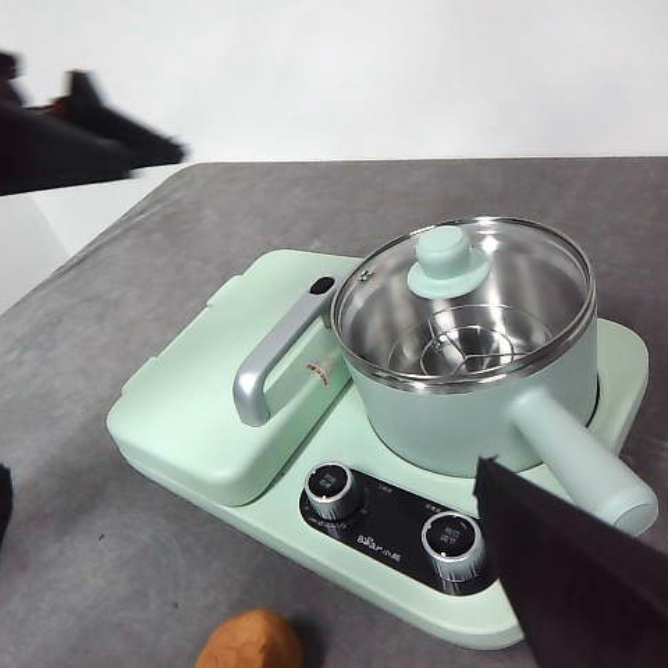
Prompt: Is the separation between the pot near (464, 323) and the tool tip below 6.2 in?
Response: No.

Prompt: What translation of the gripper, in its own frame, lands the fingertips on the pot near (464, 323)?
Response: Right 5.4 in, then down 2.5 in, then forward 10.2 in.

